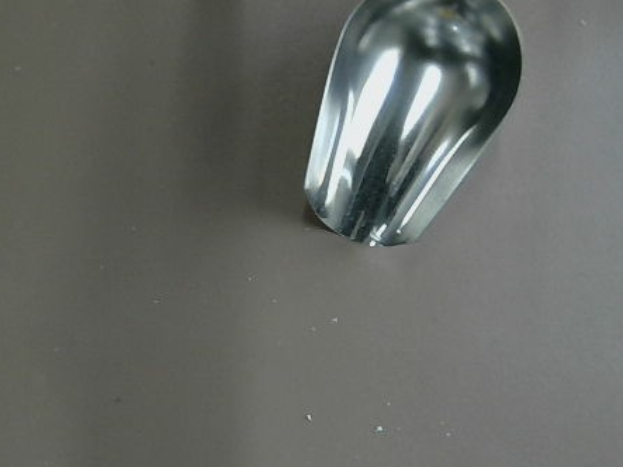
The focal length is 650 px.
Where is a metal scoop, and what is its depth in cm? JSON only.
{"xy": [425, 69], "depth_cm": 35.3}
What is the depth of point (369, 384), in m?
0.362
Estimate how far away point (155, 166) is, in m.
0.373
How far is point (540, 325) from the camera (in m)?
0.366
